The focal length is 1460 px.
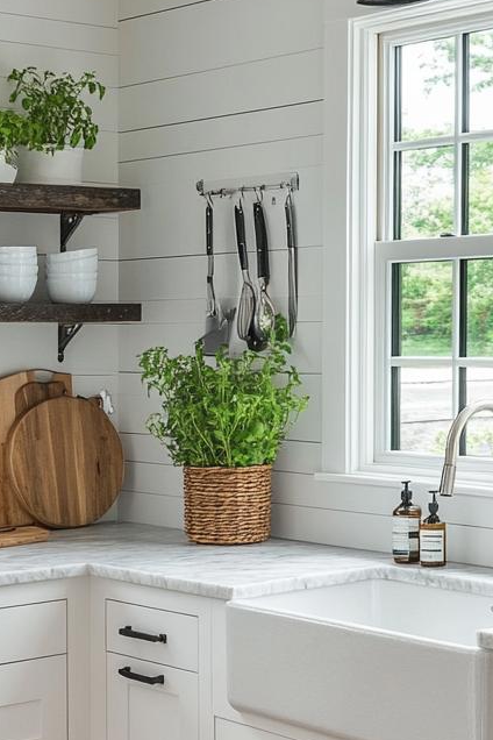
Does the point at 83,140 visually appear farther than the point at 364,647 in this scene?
Yes

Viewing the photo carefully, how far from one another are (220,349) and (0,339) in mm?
659

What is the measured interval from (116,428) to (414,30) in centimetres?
152

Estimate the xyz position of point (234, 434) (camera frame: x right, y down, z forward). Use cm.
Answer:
(-3, 17, 387)

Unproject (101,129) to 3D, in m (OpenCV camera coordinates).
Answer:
(-0.45, -0.74, 4.57)

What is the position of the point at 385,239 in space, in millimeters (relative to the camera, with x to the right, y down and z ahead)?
(369, -347, 3932)

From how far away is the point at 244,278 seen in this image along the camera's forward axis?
13.6 feet

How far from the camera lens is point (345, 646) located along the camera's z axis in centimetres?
294

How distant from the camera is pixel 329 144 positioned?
3.94m

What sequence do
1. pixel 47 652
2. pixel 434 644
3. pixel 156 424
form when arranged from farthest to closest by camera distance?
pixel 156 424, pixel 47 652, pixel 434 644

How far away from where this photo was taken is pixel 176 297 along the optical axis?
14.4ft

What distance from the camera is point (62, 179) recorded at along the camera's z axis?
14.0ft

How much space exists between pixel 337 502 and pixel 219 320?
66cm

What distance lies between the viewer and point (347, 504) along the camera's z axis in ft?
12.8

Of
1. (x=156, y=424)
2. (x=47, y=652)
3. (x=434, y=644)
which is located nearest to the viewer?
(x=434, y=644)

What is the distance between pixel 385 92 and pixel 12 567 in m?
1.58

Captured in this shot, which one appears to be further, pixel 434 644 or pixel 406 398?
pixel 406 398

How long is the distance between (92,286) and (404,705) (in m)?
1.89

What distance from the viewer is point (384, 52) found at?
154 inches

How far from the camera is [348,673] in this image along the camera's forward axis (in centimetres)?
294

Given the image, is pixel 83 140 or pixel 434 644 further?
pixel 83 140

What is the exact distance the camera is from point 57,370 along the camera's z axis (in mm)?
4415

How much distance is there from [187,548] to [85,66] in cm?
157
